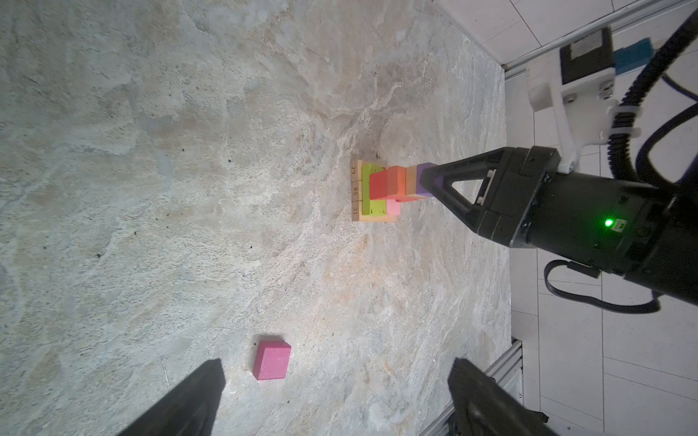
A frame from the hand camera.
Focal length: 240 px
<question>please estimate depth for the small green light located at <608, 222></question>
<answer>6.7 in</answer>
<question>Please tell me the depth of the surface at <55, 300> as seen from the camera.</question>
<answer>6.5 in</answer>
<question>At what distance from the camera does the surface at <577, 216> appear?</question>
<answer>7.1 in</answer>
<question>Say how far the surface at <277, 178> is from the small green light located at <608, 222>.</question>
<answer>10.7 in</answer>
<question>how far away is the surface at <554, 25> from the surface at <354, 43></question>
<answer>22.5 in</answer>
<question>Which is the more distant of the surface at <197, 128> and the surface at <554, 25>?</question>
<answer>the surface at <554, 25></answer>
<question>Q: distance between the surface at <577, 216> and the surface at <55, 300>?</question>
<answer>14.7 in</answer>
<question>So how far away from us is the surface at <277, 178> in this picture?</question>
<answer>10.2 in</answer>
